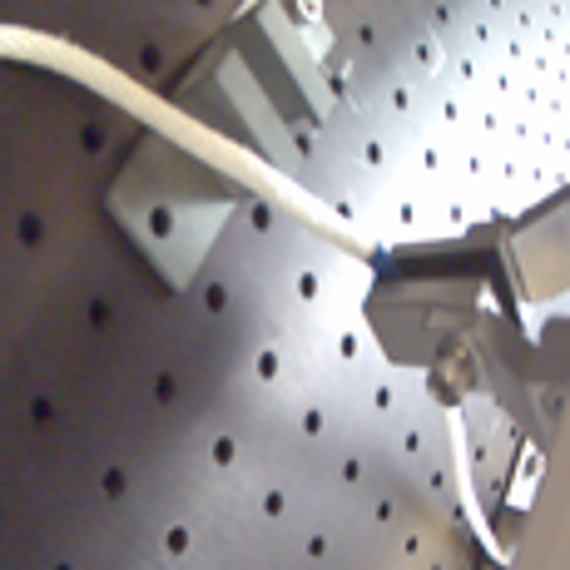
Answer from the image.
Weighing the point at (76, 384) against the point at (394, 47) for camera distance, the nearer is the point at (76, 384).
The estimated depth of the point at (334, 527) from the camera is 17.9cm.
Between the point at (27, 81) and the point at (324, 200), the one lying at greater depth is the point at (324, 200).
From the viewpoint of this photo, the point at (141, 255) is 13.6cm away.
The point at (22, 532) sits 11.5cm from the camera.
